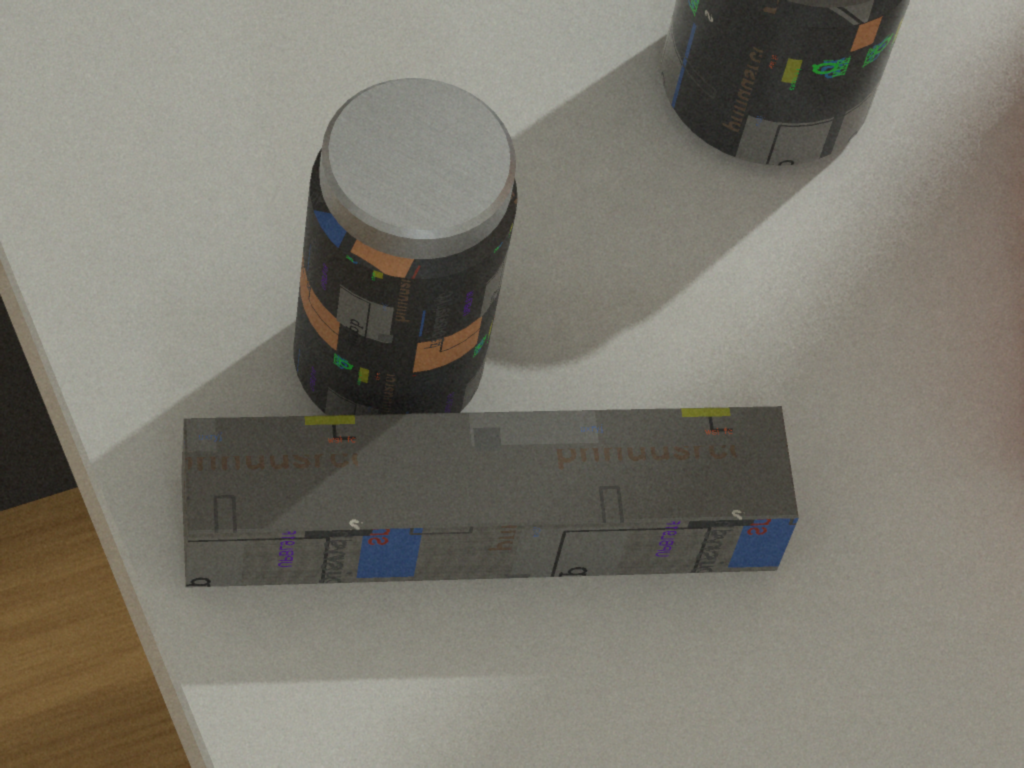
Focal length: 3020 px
How far from the camera would you say the jar at pixel <404, 250> is (inches)? Just the number.
35.5
distance from the box at pixel <484, 495> to point <479, 533> (inches)? Just the number.
0.5
Could you tell me how far apart the jar at pixel <404, 250> and point <670, 37> really are (inches)? Just the number.
8.0
In this picture, how far from the camera is point <466, 366> (inches)? Just the number.
38.4
Can you estimate how far point <988, 567> is from point <466, 366> (inches)? Just the number.
7.4
Estimate how far point <299, 181> lies from point <419, 260> in the physical scene. Use inches. Just the number.
5.9
Say the depth of the box at pixel <484, 495>. Use inches. Just the number.
37.4
How far is point <299, 181> from where the picture was taken (inches)? Just the number.
41.3
